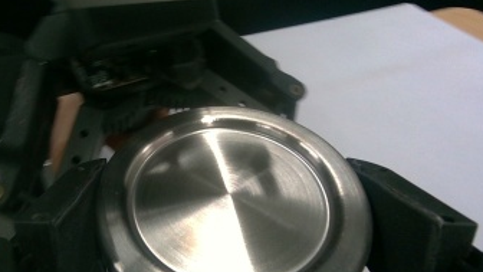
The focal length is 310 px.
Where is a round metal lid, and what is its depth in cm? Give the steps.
Pixel: (236, 218)
Endpoints: (99, 219), (368, 219)
Apparent span = 368 − 99 = 269 px
Actual span ≈ 6.3 cm
Depth = focal length × actual span / apparent span = 310 × 6.3 / 269 = 7.3 cm
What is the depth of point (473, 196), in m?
0.241
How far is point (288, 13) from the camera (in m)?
0.563
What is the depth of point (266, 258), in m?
0.067
